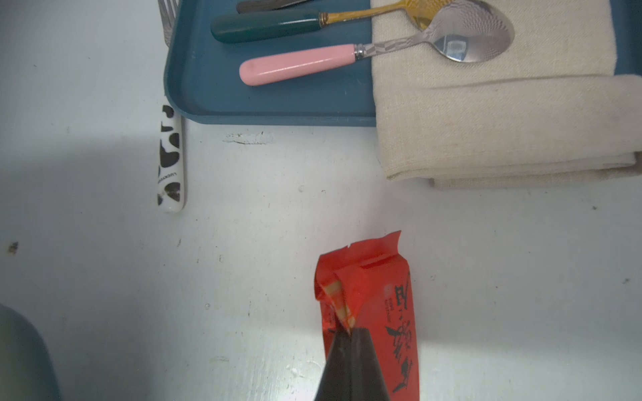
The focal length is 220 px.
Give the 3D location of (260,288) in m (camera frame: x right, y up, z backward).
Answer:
(-0.046, -0.051, -0.149)

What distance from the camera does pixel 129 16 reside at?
20.2 cm

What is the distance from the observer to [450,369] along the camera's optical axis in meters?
0.128

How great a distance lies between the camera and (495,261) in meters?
0.134

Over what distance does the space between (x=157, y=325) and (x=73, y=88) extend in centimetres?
20.8

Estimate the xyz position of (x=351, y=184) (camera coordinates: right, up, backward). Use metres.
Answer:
(0.015, 0.014, -0.151)

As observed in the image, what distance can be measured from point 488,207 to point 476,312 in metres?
0.060

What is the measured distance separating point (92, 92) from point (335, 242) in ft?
0.795

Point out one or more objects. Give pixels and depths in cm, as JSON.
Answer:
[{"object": "flat teal tray", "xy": [208, 87], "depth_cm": 16.9}, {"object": "beige cloth", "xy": [487, 121], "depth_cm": 12.4}, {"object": "cow-pattern handle", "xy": [171, 163], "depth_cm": 16.5}]

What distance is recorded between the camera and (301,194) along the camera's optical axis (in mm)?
155

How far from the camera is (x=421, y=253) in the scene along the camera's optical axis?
0.140 m

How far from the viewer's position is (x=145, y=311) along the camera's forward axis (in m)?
0.156

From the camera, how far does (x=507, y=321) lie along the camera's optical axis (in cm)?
12.9

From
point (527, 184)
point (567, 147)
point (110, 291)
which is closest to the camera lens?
point (567, 147)

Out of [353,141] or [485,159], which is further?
[353,141]

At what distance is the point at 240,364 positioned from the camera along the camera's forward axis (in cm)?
14.4

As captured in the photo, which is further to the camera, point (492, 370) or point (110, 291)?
point (110, 291)

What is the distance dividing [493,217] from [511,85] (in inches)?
2.80
